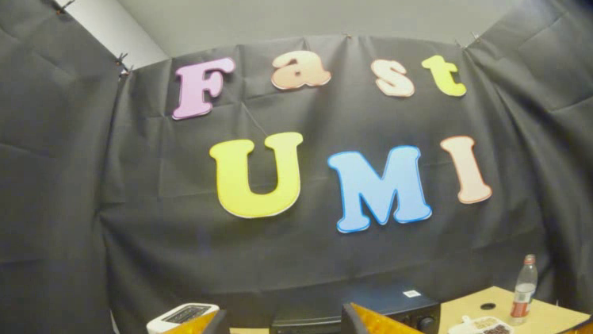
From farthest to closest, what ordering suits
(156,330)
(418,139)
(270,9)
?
1. (270,9)
2. (418,139)
3. (156,330)

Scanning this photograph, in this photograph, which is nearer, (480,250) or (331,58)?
(480,250)

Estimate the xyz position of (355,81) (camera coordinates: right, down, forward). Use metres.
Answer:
(0.276, -0.456, 1.100)

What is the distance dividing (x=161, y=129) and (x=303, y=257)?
872 mm

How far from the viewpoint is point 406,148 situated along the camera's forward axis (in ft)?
3.14

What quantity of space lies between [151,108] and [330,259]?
1109 millimetres

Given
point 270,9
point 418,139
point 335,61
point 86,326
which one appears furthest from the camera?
point 270,9

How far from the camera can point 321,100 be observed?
1063mm

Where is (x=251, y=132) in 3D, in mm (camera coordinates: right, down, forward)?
(-180, -164, 1016)

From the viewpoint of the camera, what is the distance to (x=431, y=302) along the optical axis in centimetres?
40.1

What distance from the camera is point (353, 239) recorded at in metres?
0.84

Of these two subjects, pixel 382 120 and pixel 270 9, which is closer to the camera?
pixel 382 120

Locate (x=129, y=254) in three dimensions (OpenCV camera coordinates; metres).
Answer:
(-0.665, 0.379, 0.795)

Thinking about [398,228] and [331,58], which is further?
[331,58]

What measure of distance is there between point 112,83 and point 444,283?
1.89m

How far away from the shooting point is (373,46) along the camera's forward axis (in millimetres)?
1207

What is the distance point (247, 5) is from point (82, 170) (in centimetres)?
219.5

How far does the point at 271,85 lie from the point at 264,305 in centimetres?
104.3

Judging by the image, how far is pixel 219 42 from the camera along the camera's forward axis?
7.836 ft

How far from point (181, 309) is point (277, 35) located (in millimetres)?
2666

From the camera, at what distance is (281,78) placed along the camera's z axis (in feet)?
3.69

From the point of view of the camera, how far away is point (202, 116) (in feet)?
3.47

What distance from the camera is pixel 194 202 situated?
2.932ft
